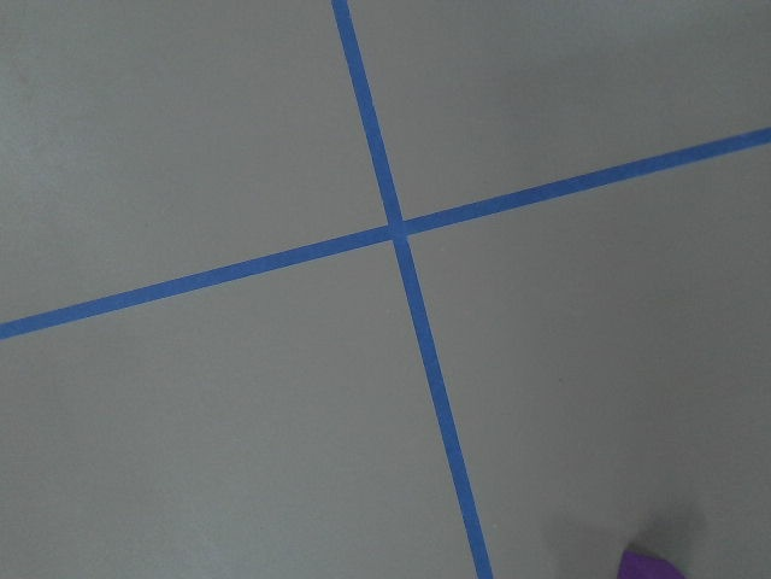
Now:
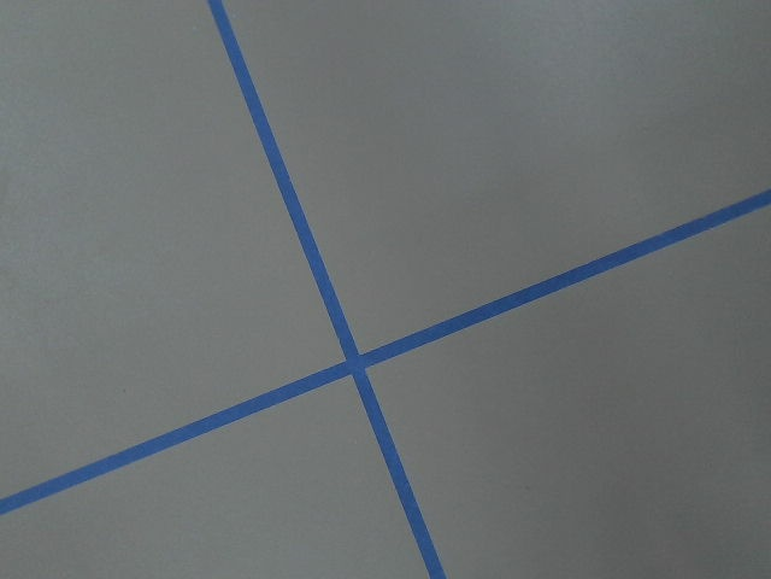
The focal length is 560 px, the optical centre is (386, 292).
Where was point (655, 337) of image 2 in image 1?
[718, 243]
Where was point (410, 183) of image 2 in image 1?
[483, 40]
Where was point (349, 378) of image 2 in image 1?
[389, 243]
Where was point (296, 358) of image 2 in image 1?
[335, 215]
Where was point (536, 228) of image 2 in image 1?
[613, 109]
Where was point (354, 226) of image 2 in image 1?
[416, 79]
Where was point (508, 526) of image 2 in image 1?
[534, 415]
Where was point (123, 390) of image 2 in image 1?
[145, 224]
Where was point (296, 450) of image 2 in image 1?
[324, 311]
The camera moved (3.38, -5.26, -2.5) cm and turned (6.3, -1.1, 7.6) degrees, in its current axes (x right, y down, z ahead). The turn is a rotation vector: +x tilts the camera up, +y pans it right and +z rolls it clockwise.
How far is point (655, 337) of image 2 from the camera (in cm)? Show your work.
Match in image 1: (718, 243)
Lens distortion: small
Corrected for the turn = (718, 243) rotated by (-6.3, 1.1, -7.6) degrees = (725, 260)
Parallax in y = 260 - 337 = -77 px
Pixels from centre = 260 - 292 = -32 px
Depth = (focal length * move down - pixels from centre * move ahead) / parallax = (560 * (-5.26) - (-32) * (-2.5)) / (-77) = (-2945.6 - 80) / (-77) = -3025.6 / (-77) = 39.3 cm
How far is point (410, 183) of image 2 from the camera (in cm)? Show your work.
Match in image 1: (483, 40)
Lens distortion: small
Corrected for the turn = (483, 40) rotated by (-6.3, 1.1, -7.6) degrees = (461, 99)
Parallax in y = 99 - 183 = -84 px
Pixels from centre = 99 - 292 = -193 px
Depth = (focal length * move down - pixels from centre * move ahead) / parallax = (560 * (-5.26) - (-193) * (-2.5)) / (-84) = (-2945.6 - 482.5) / (-84) = -3428.1 / (-84) = 40.8 cm
